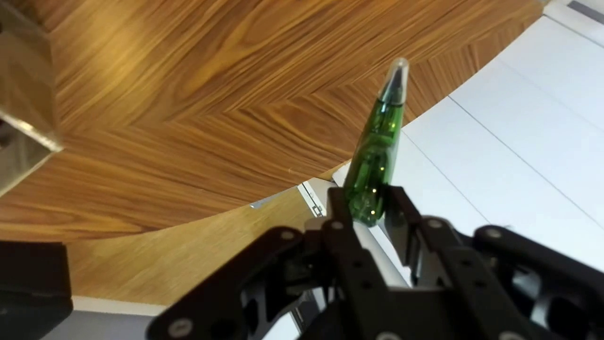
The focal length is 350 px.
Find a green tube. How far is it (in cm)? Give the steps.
Location: (374, 158)
Edges: (360, 136), (397, 145)
Size in pixels = √((397 - 360)² + (145 - 136)²) = 38 px
Actual size ≈ 1.8 cm
Distance = focal length · actual size / size in pixels = 350 · 1.8 / 38 = 16.6 cm
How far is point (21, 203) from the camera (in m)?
0.325
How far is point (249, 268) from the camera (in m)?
0.101
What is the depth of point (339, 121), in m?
0.451
